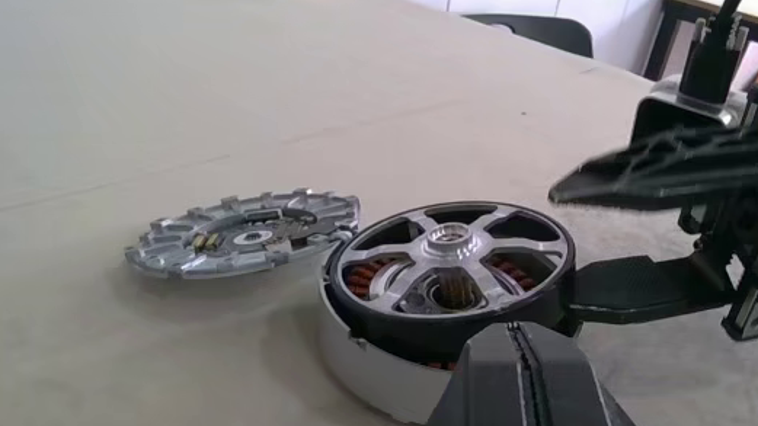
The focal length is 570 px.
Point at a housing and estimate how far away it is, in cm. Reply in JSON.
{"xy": [379, 362], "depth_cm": 16.4}
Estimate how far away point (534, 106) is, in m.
0.463
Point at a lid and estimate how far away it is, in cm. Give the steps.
Position in the image: (243, 230)
Edge pixels: (126, 251), (359, 218)
Apparent size = sqrt((359 - 126)**2 + (251 - 218)**2) = 235 px
True size ~ 8.4 cm
Distance = focal length * true size / apparent size = 570 * 8.4 / 235 = 20.4 cm
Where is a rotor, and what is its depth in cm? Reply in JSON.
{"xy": [451, 258], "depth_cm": 18.2}
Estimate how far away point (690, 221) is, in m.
0.219
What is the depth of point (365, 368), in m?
0.168
